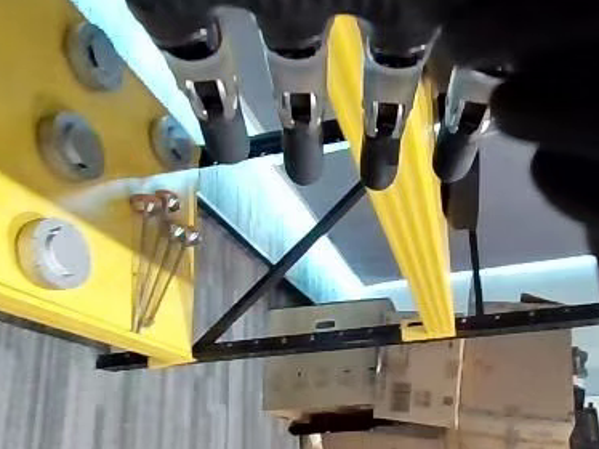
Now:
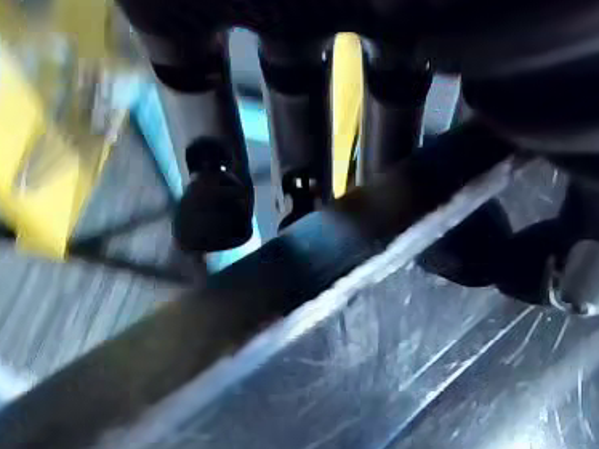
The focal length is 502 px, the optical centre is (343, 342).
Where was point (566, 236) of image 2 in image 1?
on the gripper
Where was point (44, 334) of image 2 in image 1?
[193, 422]
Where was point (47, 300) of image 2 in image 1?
[185, 393]
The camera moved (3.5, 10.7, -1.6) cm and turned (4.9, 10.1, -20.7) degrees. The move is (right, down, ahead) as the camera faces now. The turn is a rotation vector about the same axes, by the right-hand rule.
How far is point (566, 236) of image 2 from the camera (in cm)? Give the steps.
Same point in image 1: it moves with the camera, so can't triangulate
Depth by eye ≈ 9.9 cm
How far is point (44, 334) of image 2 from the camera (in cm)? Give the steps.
Same point in image 1: (193, 422)
Lens distortion: small
Corrected for the turn = (193, 422) rotated by (-4.9, -10.1, 20.7) degrees = (60, 393)
Disparity in y = 393 - 334 = 59 px
Pixels from centre = 393 - 342 = 51 px
Depth = (focal length · move down - pixels from centre · move ahead) / disparity = (502 · 10.7 - 51 · (-1.6)) / 59 = (5371.4 - (-81.6)) / 59 = 5453 / 59 = 92.4 cm
